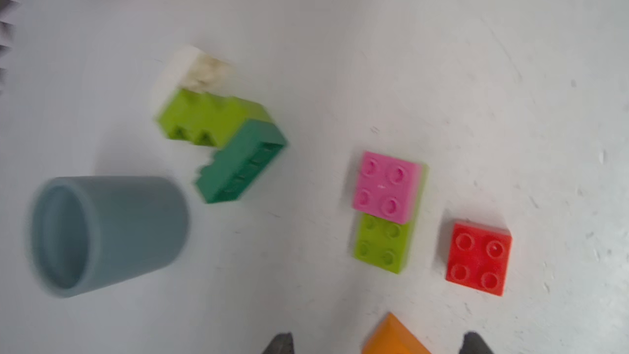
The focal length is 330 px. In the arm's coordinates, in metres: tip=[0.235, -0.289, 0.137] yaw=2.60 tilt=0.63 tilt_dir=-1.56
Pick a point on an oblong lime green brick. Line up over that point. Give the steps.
Oblong lime green brick: pixel (382, 249)
Spot straight below the gripper: (427, 253)
Offset right in the picture ≈ -0.024 m
Offset up in the picture ≈ 0.004 m
Picture right, in the arm's axes = (cos(yaw), sin(yaw)) = (cos(2.60), sin(2.60)) = (-0.857, 0.516)
Picture up, in the arm's axes = (-sin(yaw), cos(yaw)) = (-0.516, -0.857)
Move = offset right * picture right + offset up * picture up = -0.024 * (-0.857, 0.516) + 0.004 * (-0.516, -0.857) = (0.019, -0.016) m
Target = tip + move = (0.235, -0.289) + (0.019, -0.016) = (0.254, -0.305) m
Length of the move = sqrt(0.019^2 + (-0.016)^2) = 0.025 m
Lined up already (within 0.02 m)? 0.025 >= 0.02, so no
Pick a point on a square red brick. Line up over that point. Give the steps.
Square red brick: pixel (478, 257)
Spot straight below the gripper: (427, 253)
Offset right in the picture ≈ 0.029 m
Offset up in the picture ≈ 0.004 m
Picture right, in the arm's axes = (cos(yaw), sin(yaw)) = (cos(2.60), sin(2.60)) = (-0.857, 0.516)
Picture up, in the arm's axes = (-sin(yaw), cos(yaw)) = (-0.516, -0.857)
Move = offset right * picture right + offset up * picture up = 0.029 * (-0.857, 0.516) + 0.004 * (-0.516, -0.857) = (-0.027, 0.012) m
Target = tip + move = (0.235, -0.289) + (-0.027, 0.012) = (0.208, -0.277) m
Length of the move = sqrt((-0.027)^2 + 0.012^2) = 0.030 m
Lined up already (within 0.02 m)? 0.030 >= 0.02, so no
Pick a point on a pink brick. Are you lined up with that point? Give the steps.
Pink brick: pixel (387, 186)
Spot straight below the gripper: (427, 253)
Offset right in the picture ≈ -0.017 m
Offset up in the picture ≈ 0.040 m
Picture right, in the arm's axes = (cos(yaw), sin(yaw)) = (cos(2.60), sin(2.60)) = (-0.857, 0.516)
Picture up, in the arm's axes = (-sin(yaw), cos(yaw)) = (-0.516, -0.857)
Move = offset right * picture right + offset up * picture up = -0.017 * (-0.857, 0.516) + 0.040 * (-0.516, -0.857) = (-0.006, -0.043) m
Target = tip + move = (0.235, -0.289) + (-0.006, -0.043) = (0.229, -0.332) m
Length of the move = sqrt((-0.006)^2 + (-0.043)^2) = 0.043 m
Lined up (within 0.02 m)? 0.043 >= 0.02, so no
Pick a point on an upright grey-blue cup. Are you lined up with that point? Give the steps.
Upright grey-blue cup: pixel (103, 234)
Spot straight below the gripper: (427, 253)
Offset right in the picture ≈ -0.202 m
Offset up in the picture ≈ 0.009 m
Picture right, in the arm's axes = (cos(yaw), sin(yaw)) = (cos(2.60), sin(2.60)) = (-0.857, 0.516)
Picture up, in the arm's axes = (-sin(yaw), cos(yaw)) = (-0.516, -0.857)
Move = offset right * picture right + offset up * picture up = -0.202 * (-0.857, 0.516) + 0.009 * (-0.516, -0.857) = (0.168, -0.112) m
Target = tip + move = (0.235, -0.289) + (0.168, -0.112) = (0.403, -0.401) m
Length of the move = sqrt(0.168^2 + (-0.112)^2) = 0.202 m
Lined up (within 0.02 m)? 0.202 >= 0.02, so no
